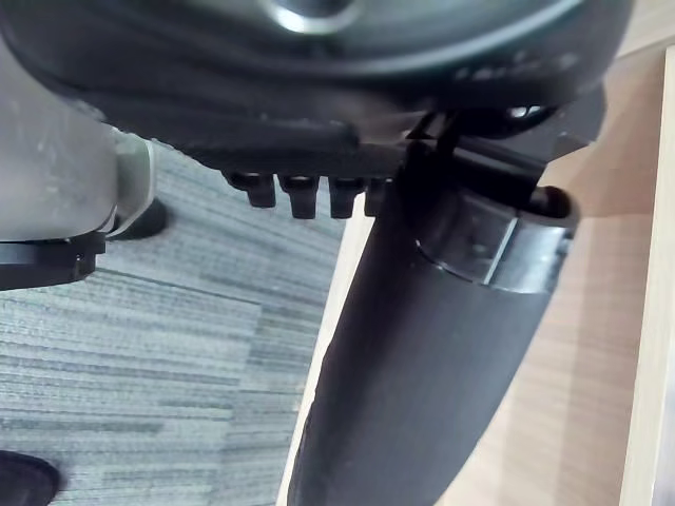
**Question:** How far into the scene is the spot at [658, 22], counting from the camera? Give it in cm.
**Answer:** Around 24.6 centimeters.

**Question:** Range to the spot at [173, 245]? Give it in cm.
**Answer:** The spot at [173, 245] sits about 45.8 centimeters away.

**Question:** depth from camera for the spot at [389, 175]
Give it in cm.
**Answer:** Roughly 8.3 centimeters.

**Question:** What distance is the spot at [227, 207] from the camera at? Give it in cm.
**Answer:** About 49.9 centimeters.

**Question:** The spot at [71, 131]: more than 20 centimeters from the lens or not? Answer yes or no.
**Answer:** No

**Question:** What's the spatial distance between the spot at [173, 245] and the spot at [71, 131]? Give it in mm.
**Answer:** Around 396 millimeters.

